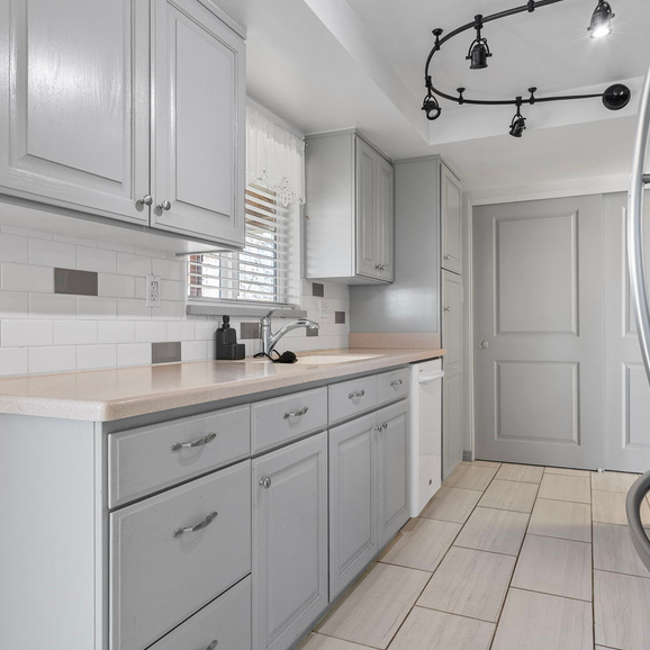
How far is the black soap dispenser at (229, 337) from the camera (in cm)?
234.8
